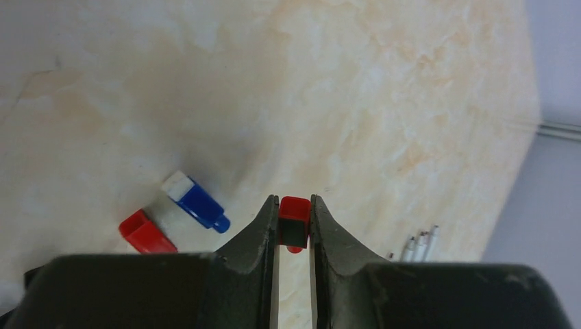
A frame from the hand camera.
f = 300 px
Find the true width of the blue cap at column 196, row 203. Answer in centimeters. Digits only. 1.3
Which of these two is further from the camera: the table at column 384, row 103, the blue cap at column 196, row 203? table
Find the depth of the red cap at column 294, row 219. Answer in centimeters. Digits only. 12.6
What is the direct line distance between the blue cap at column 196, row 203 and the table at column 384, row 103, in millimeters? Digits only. 163
